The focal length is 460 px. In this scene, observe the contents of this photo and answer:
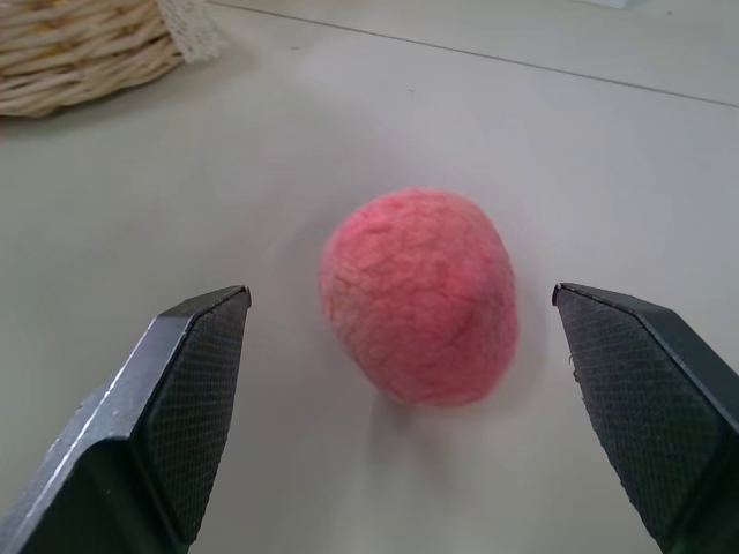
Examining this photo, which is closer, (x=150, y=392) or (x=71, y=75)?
(x=150, y=392)

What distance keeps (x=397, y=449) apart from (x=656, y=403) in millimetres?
87

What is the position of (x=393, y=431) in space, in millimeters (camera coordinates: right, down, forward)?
(10, 49, 143)

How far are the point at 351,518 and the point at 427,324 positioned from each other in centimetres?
6.0

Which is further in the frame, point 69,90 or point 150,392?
point 69,90

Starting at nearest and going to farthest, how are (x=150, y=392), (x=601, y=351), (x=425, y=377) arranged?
(x=150, y=392) < (x=601, y=351) < (x=425, y=377)

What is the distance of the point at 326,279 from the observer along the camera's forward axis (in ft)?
0.445

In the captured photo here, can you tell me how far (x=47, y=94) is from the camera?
244 millimetres

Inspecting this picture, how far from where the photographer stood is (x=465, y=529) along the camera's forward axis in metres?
0.124

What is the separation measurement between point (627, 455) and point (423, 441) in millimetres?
74

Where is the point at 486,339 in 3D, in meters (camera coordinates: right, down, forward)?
(0.033, 0.017, 0.123)

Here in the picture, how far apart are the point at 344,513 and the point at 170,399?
0.282ft

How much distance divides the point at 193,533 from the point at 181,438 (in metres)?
0.015

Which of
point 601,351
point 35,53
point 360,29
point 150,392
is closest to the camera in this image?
point 150,392

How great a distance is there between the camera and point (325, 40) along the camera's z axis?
0.320m

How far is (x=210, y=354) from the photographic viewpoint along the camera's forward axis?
0.078m

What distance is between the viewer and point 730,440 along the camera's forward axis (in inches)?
2.19

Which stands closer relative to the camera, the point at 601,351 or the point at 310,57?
the point at 601,351

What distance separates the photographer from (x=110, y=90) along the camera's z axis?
25.9 centimetres

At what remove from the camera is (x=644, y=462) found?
2.76 inches

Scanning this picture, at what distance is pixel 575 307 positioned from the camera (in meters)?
0.095

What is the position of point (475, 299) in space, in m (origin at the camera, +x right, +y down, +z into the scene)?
(0.029, 0.006, 0.120)
